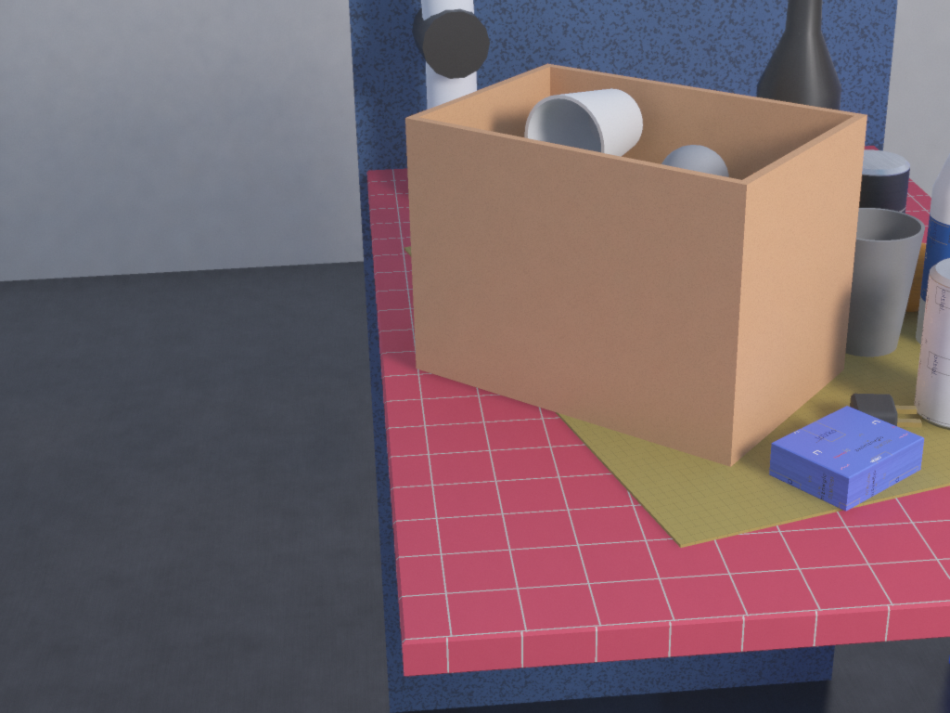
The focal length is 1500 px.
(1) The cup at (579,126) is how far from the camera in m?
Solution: Approx. 1.28m.
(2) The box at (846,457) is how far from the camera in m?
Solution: Approx. 1.07m.
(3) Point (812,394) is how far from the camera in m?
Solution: Approx. 1.22m.
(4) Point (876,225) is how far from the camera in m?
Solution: Approx. 1.30m.
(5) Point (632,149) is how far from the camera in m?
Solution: Approx. 1.30m.
